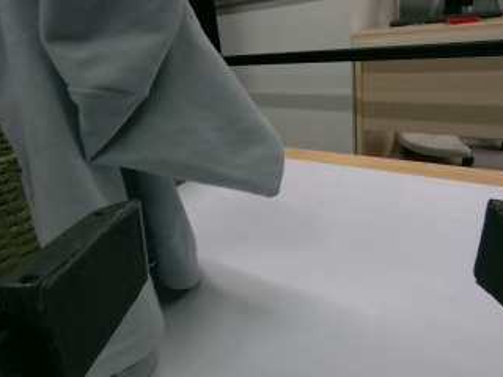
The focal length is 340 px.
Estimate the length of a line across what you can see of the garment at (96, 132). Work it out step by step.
Actual span: about 13.7 cm
Edge pixels: (19, 163), (235, 78)
Span in the image = sqrt((235 - 19)^2 + (163 - 78)^2) = 232 px
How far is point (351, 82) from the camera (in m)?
1.515
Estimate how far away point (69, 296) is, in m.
0.061
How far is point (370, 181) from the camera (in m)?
0.466
